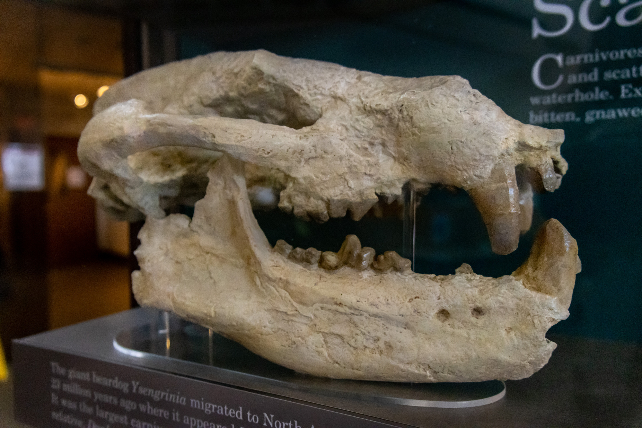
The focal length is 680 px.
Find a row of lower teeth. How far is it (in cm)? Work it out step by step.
Pixel: (345, 257)
Edges: (274, 250), (410, 263)
Size in pixels = sqrt((410 - 274)^2 + (263 - 250)^2) = 137 px
Physical size ≈ 9.6 cm
Distance from the camera = focal length * physical size / size in pixels = 680 * 9.6 / 137 = 47.6 cm
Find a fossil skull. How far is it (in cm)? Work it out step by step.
Pixel: (325, 178)
Edges: (86, 131), (571, 293)
Size in pixels = sqrt((571 - 86)^2 + (293 - 131)^2) = 511 px
Physical size ≈ 35.7 cm
Distance from the camera = focal length * physical size / size in pixels = 680 * 35.7 / 511 = 47.5 cm
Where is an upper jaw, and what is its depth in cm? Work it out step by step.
Pixel: (329, 165)
Edges: (78, 149), (560, 172)
Size in pixels = sqrt((560 - 78)^2 + (172 - 149)^2) = 483 px
Physical size ≈ 33.3 cm
Distance from the camera = focal length * physical size / size in pixels = 680 * 33.3 / 483 = 46.9 cm
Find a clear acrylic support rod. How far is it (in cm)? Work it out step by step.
Pixel: (409, 222)
Edges: (409, 181), (413, 270)
Size in pixels = sqrt((413 - 409)^2 + (270 - 181)^2) = 89 px
Physical size ≈ 7.0 cm
Distance from the camera = focal length * physical size / size in pixels = 680 * 7.0 / 89 = 53.5 cm
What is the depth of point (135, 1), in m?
0.733
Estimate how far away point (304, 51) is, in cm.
66.7
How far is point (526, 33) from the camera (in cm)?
58.4
